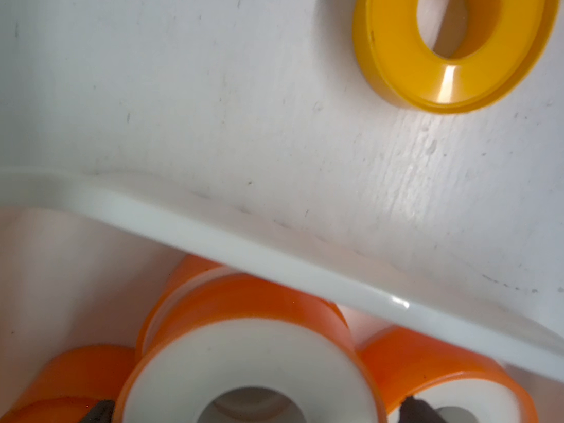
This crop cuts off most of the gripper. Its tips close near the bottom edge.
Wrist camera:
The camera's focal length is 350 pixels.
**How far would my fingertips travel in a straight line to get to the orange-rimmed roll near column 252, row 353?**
My estimate: 2.3cm.

